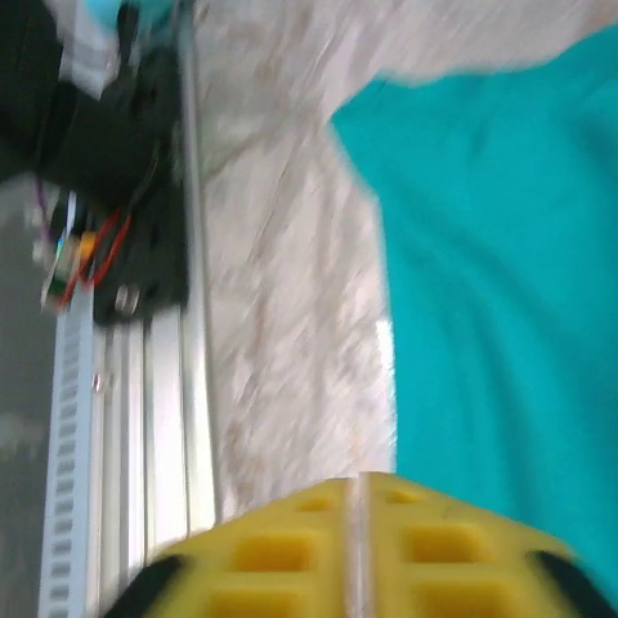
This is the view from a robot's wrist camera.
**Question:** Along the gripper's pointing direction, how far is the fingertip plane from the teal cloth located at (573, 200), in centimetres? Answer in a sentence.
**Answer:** The gripper's remaining advance to be level with the teal cloth is 11.0 cm.

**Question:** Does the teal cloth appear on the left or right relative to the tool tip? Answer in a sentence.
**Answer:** Relative to my fingers, the teal cloth is on my right.

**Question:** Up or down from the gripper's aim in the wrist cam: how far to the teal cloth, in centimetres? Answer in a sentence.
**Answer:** In the wrist view, the vertical jog that puts the tool tip in line with the teal cloth is 3.1 cm up.

